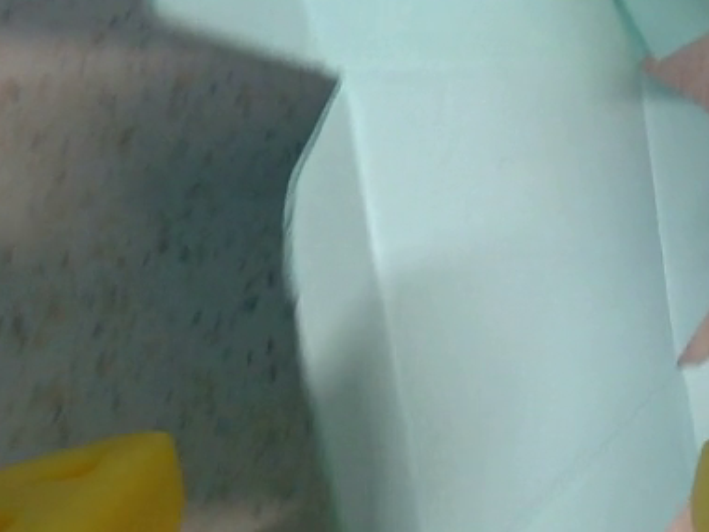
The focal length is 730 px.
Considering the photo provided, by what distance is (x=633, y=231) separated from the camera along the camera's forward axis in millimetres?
212

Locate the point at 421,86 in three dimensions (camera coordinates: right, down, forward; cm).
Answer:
(1.3, -3.6, 14.2)

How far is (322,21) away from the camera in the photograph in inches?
4.86

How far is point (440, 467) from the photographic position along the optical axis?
0.141m

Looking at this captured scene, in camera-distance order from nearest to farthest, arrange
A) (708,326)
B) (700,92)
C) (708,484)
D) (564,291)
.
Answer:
(708,484) → (564,291) → (708,326) → (700,92)

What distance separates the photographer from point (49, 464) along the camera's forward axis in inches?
3.42

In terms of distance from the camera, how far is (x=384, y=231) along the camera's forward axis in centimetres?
13.0

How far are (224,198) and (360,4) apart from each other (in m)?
0.085

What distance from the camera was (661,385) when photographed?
0.739 ft

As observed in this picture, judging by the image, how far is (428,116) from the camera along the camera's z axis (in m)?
0.143

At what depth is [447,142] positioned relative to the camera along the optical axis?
147 mm

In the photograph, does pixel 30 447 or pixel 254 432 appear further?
pixel 254 432

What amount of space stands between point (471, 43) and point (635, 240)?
0.300ft

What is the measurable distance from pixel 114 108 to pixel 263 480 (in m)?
0.103

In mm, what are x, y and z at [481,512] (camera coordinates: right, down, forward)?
(26, 51, 152)

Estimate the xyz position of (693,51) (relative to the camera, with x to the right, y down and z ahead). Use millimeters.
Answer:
(201, -127, 403)

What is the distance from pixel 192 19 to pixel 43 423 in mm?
103

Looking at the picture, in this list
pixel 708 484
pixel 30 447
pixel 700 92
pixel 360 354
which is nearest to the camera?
pixel 708 484

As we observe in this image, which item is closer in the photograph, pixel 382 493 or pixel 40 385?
pixel 382 493

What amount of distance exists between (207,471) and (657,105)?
0.585 ft

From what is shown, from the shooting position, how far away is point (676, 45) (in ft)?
0.703

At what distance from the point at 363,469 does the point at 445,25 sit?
92 mm

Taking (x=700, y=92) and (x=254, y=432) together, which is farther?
(x=700, y=92)
